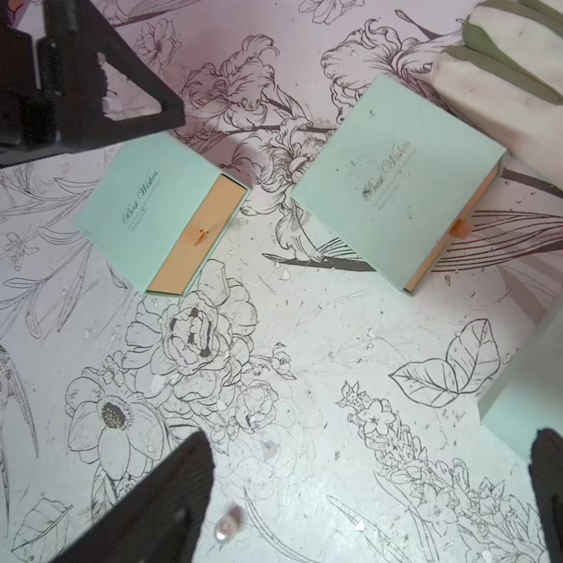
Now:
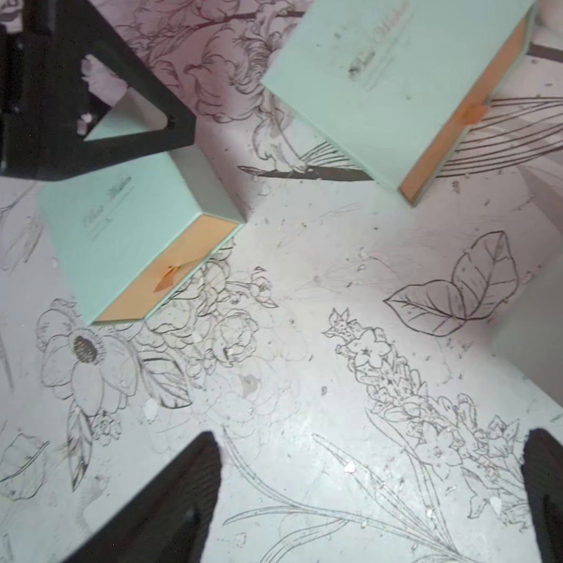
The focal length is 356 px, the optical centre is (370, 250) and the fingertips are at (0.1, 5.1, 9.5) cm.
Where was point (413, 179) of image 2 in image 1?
[414, 278]
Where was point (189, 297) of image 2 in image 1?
[215, 368]
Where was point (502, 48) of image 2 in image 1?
[482, 183]
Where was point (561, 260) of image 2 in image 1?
[531, 353]
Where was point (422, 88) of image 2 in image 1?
[421, 211]
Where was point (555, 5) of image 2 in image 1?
[521, 142]
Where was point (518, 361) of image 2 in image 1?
[501, 431]
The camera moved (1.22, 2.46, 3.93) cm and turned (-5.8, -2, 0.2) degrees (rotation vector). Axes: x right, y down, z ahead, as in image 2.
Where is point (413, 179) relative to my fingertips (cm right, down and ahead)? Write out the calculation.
Same point in image 1: (414, 278)
Lens distortion: small, but non-square pixels can throw off triangulation
Estimated depth: about 16.1 cm
Right of the camera: about 1.9 cm
Down from the camera: about -3.0 cm
Offset = (right, down, depth) - fingertips = (1.9, -3.0, 16.1) - (0.1, 5.1, 9.5) = (1.8, -8.1, 6.6) cm
Between the fingers? no
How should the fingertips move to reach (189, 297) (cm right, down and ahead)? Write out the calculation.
Same point in image 1: (215, 368)
Lens distortion: small
Corrected for the turn = (215, 368) rotated by (5.8, 2, -0.2) degrees = (234, 328)
Parallax in x = 234 - 189 = 45 px
Pixels from centre = 234 - 370 = -136 px
Depth = (focal length * move right - pixels from centre * move ahead) / parallax = (356 * 1.22 - (-136) * 3.93) / 45 = (434.32 - (-534.48)) / 45 = 968.8 / 45 = 21.5 cm
Right of the camera: about -11.0 cm
Down from the camera: about 2.7 cm
Offset = (right, down, depth) - fingertips = (-11.0, 2.7, 21.5) - (0.1, 5.1, 9.5) = (-11.1, -2.4, 12.0) cm
Between the fingers? no
